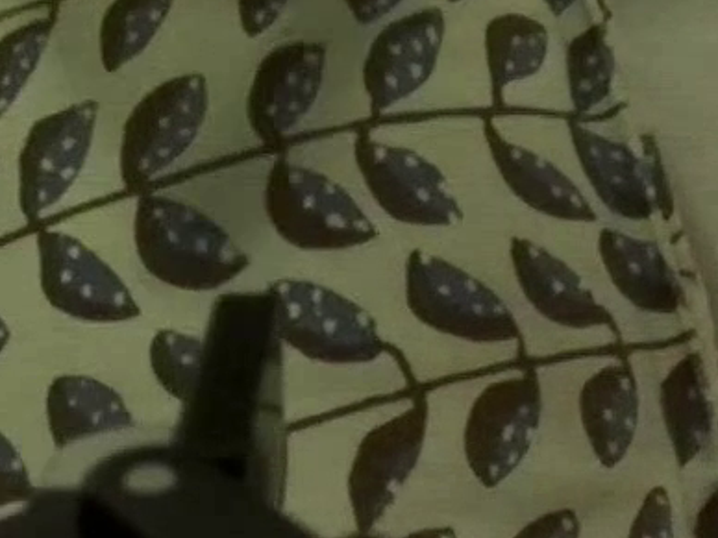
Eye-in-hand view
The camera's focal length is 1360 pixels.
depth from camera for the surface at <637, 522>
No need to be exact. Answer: The surface at <637, 522> is at a depth of 9 in.
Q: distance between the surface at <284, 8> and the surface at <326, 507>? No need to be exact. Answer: Measured point to point, the surface at <284, 8> and the surface at <326, 507> are 3 in apart.
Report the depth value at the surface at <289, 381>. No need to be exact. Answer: Along the camera's viewing axis, the surface at <289, 381> is 9 in out.
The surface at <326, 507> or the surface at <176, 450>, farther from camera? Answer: Seen from the camera, of the surface at <326, 507> and the surface at <176, 450> the further one is the surface at <326, 507>.
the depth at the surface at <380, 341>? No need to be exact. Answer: In camera coordinates, the surface at <380, 341> has a depth of 9 in.
